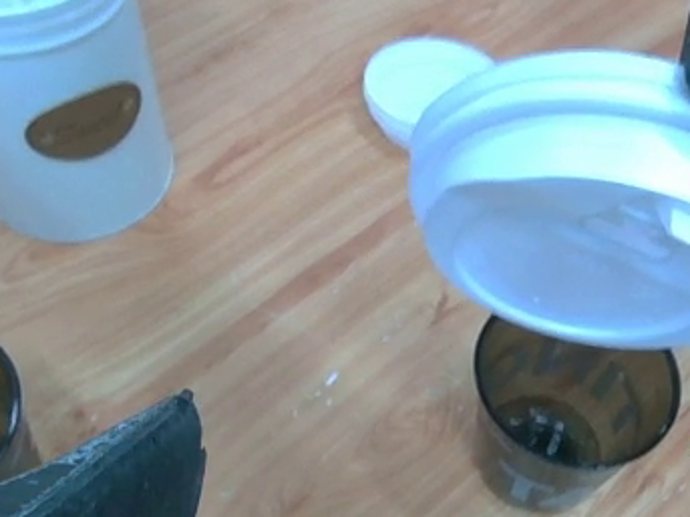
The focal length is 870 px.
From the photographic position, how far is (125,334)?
1.556ft

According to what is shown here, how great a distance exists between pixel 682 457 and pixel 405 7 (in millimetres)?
373

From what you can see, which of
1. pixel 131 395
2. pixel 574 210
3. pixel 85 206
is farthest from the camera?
pixel 85 206

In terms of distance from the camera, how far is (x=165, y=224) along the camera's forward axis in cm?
51.7

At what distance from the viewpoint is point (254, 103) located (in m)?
0.575

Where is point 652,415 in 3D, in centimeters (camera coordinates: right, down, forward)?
(13.4, 6.8, 36.2)

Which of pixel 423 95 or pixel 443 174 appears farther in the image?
pixel 423 95

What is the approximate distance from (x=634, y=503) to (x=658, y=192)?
0.316m

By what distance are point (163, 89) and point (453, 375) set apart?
0.269 metres

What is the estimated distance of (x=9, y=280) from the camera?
0.493 meters

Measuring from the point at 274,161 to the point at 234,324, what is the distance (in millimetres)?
118

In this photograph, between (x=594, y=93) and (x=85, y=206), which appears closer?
(x=594, y=93)

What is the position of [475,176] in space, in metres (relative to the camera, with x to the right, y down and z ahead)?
(0.025, -0.015, 0.164)

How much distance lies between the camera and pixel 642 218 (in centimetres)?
15.9

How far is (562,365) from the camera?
422 millimetres

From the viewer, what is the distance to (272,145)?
555 mm

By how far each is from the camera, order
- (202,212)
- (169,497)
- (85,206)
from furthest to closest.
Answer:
(202,212)
(85,206)
(169,497)

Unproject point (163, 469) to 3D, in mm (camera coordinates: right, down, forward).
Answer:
(-26, 31, 131)

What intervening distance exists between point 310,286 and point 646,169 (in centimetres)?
35.3

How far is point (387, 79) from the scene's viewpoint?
1.825ft

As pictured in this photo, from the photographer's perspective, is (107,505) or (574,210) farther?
(574,210)

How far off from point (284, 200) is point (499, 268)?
0.342m

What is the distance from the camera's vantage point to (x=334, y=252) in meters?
0.507
